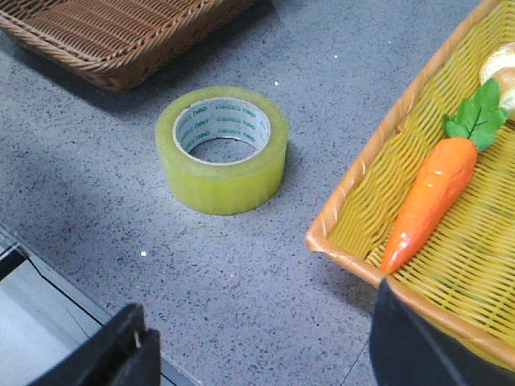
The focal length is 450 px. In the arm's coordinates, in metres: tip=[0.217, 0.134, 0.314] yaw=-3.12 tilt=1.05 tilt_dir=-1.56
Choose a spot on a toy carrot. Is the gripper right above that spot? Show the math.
Toy carrot: at (432, 203)
Where the gripper would land: below the image
Gap right in the image ≈ 0.136 m
Gap up in the image ≈ 0.174 m
Image right, in the arm's axes = (cos(yaw), sin(yaw)) = (cos(-3.12), sin(-3.12)) = (-1.000, -0.022)
Image up, in the arm's axes = (-sin(yaw), cos(yaw)) = (0.022, -1.000)
Move = gap right · image right + gap up · image up = 0.136 · (-1.000, -0.022) + 0.174 · (0.022, -1.000) = (-0.132, -0.177) m
Target = tip + move = (0.217, 0.134) + (-0.132, -0.177) = (0.085, -0.043) m
Length of the move = √((-0.132)² + (-0.177)²) = 0.221 m
Lined up (within 0.02 m)? 0.221 ≥ 0.02, so no
